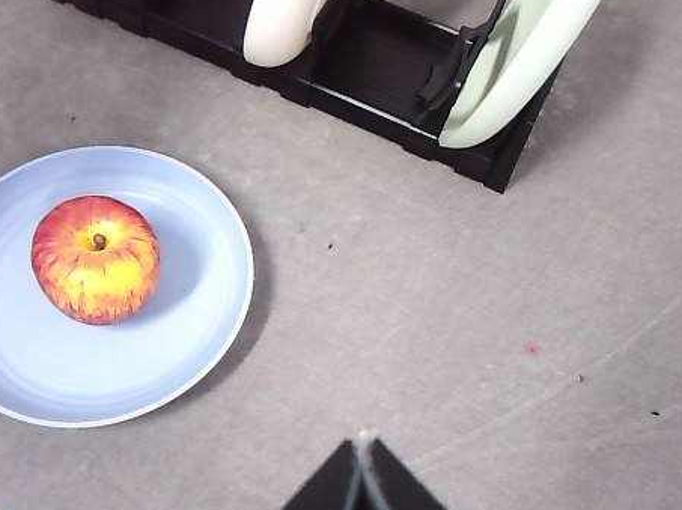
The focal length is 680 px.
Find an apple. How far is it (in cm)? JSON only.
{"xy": [97, 259], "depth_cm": 39.2}
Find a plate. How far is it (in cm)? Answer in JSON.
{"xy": [45, 369], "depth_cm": 43.4}
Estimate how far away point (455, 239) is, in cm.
49.8
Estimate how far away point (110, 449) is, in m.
0.420
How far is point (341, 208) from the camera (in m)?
0.501
